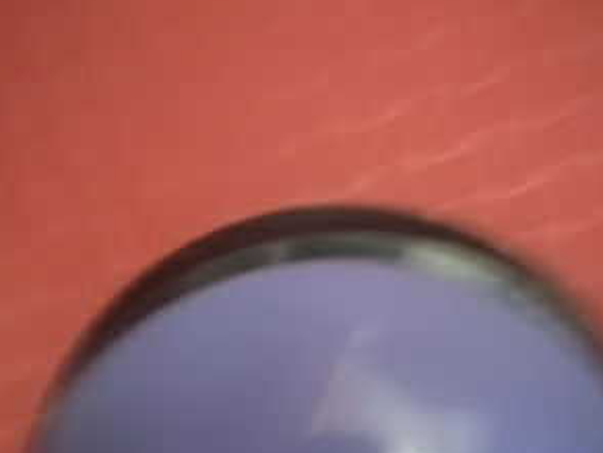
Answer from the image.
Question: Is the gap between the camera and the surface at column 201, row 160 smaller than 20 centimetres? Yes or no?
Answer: Yes

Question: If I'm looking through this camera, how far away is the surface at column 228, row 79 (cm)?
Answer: Roughly 10.3 centimetres.

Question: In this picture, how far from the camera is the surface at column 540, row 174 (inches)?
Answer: Depth: 3.9 inches.

